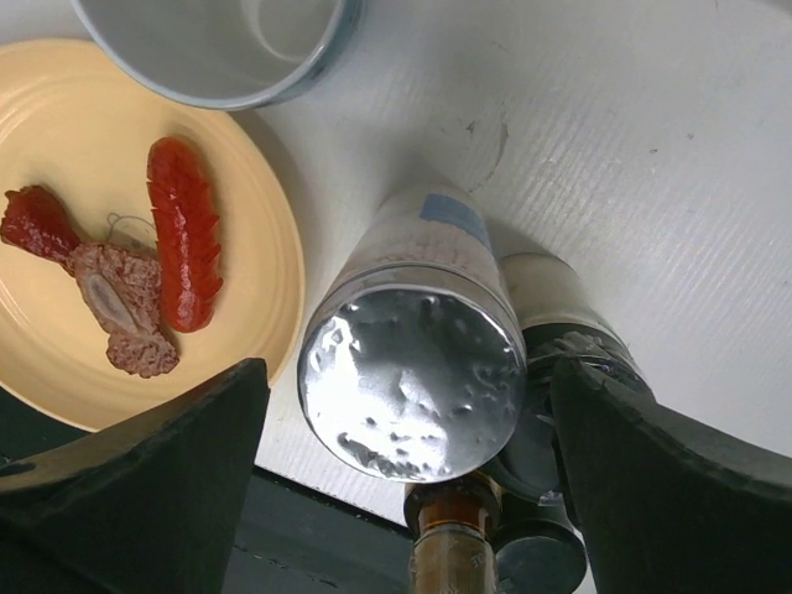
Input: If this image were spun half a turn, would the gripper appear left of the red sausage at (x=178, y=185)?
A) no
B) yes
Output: B
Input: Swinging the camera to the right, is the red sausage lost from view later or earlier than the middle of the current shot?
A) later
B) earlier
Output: B
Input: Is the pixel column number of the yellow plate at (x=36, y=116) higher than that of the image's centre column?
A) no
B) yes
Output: A
